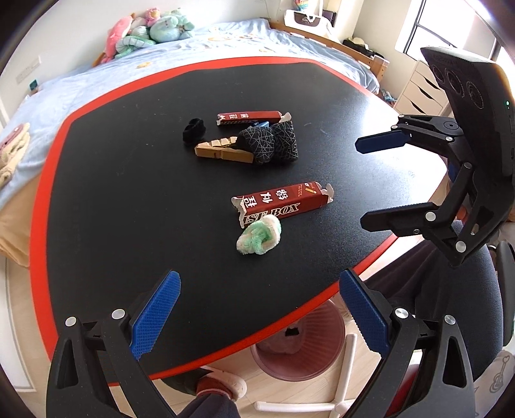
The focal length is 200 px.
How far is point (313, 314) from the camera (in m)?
0.473
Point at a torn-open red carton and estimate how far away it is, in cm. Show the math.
Position in the image: (283, 203)
Edge pixels: (280, 187), (287, 217)
Span in the image = √((287 - 280)² + (217 - 187)²) = 31 px
True span ≈ 2.6 cm
Depth = focal length · true span / span in the image = 200 · 2.6 / 31 = 16.8 cm
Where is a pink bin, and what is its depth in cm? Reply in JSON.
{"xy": [303, 349], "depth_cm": 46.8}
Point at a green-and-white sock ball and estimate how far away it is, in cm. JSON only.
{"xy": [259, 240], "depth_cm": 14.3}
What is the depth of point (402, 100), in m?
1.002
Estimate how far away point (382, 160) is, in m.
0.237
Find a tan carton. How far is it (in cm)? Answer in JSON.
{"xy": [222, 151], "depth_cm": 18.9}
